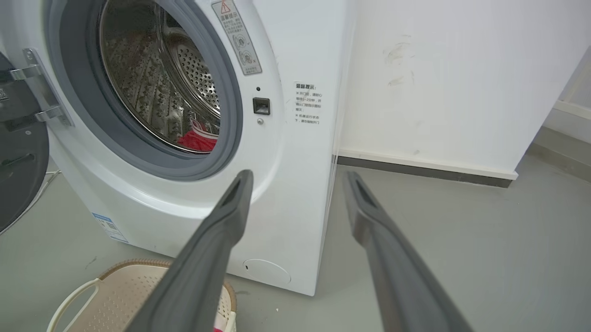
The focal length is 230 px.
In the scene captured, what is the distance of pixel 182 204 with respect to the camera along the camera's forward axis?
0.47 m

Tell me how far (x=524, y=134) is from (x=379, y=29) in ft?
2.04

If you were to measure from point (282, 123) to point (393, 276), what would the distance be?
251 millimetres

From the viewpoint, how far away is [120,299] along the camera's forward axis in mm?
477

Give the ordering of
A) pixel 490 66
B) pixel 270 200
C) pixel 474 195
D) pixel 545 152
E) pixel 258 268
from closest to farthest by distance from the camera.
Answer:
pixel 270 200 → pixel 258 268 → pixel 490 66 → pixel 474 195 → pixel 545 152

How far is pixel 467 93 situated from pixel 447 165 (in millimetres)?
281

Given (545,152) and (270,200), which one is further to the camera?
(545,152)

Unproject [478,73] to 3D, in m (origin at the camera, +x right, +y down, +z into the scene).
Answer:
(0.586, -0.282, 0.694)

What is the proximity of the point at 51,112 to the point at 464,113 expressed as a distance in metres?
1.11

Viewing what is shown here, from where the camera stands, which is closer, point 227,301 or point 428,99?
point 227,301

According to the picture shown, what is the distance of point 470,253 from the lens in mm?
649

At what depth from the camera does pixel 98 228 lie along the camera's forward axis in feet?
2.38

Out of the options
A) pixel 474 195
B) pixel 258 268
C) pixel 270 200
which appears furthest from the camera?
pixel 474 195

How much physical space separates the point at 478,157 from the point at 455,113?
0.21 m

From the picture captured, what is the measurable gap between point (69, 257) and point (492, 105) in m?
1.42

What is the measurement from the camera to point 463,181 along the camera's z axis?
0.91m

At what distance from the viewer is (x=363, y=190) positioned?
0.09m

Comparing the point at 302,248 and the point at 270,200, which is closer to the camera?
the point at 270,200

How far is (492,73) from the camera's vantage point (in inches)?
26.83

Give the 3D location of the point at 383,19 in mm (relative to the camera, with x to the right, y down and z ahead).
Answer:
(280, -446, 693)

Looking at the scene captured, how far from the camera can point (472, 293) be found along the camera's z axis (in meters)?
0.56

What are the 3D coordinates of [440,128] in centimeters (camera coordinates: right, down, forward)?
(53.7, -12.5, 81.7)

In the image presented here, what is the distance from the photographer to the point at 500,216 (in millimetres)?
758
